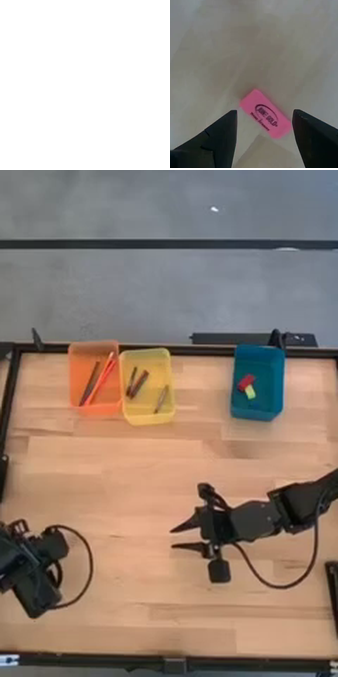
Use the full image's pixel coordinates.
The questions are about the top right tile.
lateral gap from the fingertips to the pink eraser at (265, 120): right by 4 mm
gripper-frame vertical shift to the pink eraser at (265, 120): down by 14 mm
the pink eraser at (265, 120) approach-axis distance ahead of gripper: 21 mm
